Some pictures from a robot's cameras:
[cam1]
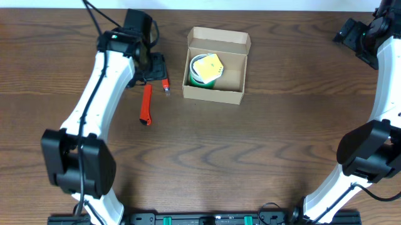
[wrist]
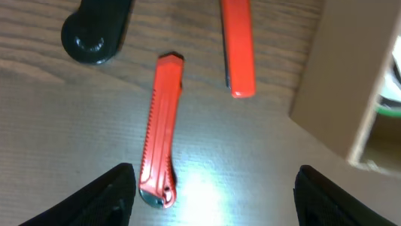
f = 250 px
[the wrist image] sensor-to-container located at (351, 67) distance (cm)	17.3
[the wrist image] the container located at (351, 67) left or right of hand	right
